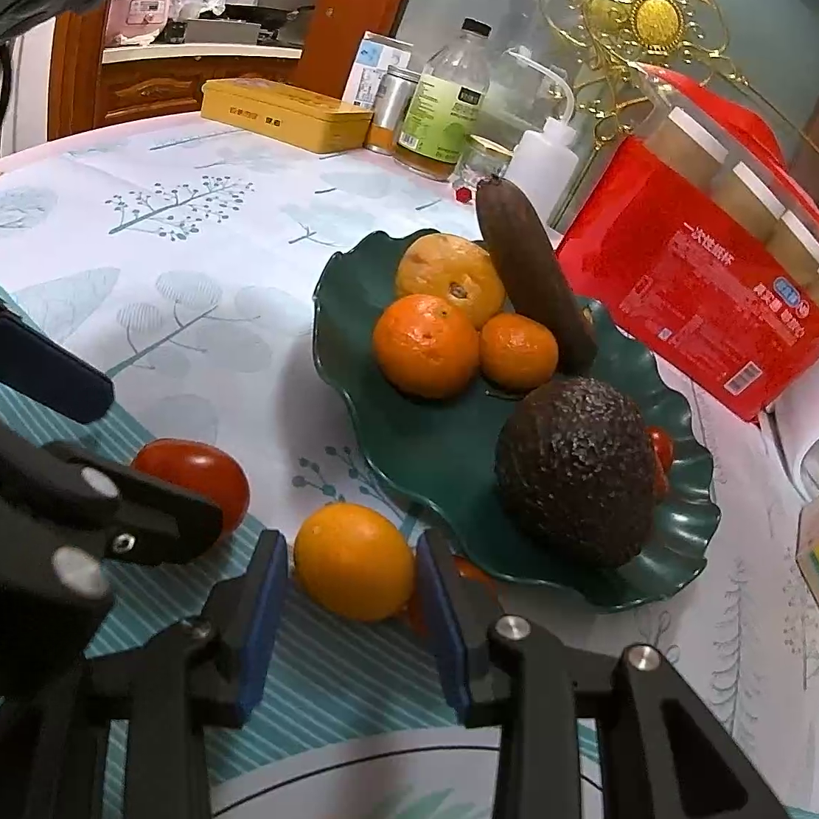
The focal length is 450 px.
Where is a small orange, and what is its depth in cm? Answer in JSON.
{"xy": [353, 559], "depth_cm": 11.1}
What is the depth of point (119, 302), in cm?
18.6
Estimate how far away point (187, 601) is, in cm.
11.7
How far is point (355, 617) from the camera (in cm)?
11.6
